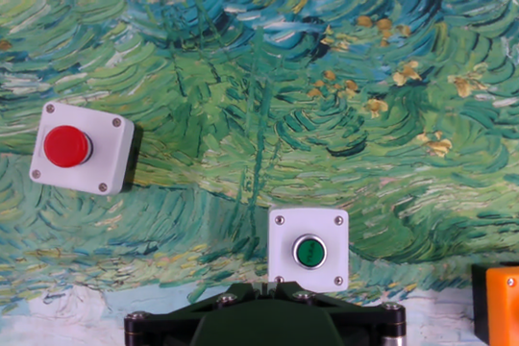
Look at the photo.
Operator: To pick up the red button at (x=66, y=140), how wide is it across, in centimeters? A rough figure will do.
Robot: 4 centimeters
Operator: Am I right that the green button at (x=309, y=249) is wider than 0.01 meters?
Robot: yes
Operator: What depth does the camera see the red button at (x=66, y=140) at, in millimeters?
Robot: 358 millimeters
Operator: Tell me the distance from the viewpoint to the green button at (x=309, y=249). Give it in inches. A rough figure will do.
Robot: 15 inches
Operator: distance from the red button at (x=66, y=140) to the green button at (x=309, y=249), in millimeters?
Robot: 221 millimeters
